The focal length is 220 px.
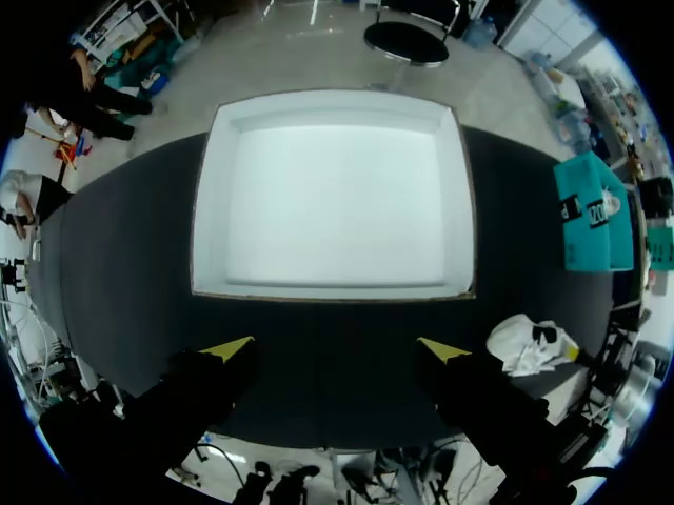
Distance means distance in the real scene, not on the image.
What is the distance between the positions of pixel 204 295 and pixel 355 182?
0.29 metres

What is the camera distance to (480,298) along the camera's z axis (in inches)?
13.78

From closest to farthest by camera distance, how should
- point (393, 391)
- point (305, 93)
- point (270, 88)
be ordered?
point (305, 93)
point (393, 391)
point (270, 88)

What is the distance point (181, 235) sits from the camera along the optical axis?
1.166ft

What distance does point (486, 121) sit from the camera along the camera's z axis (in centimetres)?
40.1

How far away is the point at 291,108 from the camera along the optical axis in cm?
29.7

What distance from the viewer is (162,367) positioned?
354 mm

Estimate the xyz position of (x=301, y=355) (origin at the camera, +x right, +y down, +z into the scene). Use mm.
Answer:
(-62, 166, 351)

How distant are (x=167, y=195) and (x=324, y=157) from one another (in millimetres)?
341

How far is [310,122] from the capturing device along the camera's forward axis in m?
0.34

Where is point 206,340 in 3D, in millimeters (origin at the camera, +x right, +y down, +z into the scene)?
(-250, 157, 352)

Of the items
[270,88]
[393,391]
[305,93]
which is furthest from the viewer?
[270,88]

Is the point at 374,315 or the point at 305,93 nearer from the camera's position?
the point at 305,93

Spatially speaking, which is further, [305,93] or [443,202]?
[443,202]

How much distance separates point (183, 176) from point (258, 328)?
0.34 meters

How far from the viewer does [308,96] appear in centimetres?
26.8

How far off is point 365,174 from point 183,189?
1.179 ft

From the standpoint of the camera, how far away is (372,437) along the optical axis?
1.151ft

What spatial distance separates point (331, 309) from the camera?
351 millimetres

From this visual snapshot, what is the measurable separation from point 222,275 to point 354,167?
0.28 m

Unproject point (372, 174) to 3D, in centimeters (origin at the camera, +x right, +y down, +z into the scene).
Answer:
(5.8, -14.1, 35.3)

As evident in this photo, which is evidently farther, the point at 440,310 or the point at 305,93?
the point at 440,310

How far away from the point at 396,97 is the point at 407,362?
17.11 inches
